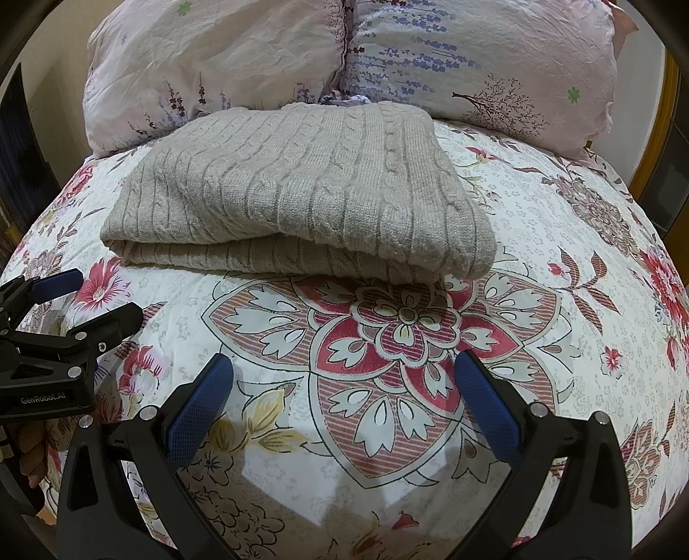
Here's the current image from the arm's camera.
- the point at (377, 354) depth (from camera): 11 cm
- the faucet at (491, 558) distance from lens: Not in the image
